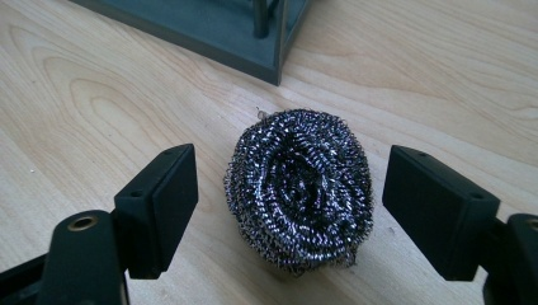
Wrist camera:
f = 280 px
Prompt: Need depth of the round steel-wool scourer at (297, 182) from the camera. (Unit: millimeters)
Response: 98

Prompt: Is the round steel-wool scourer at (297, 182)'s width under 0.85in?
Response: No

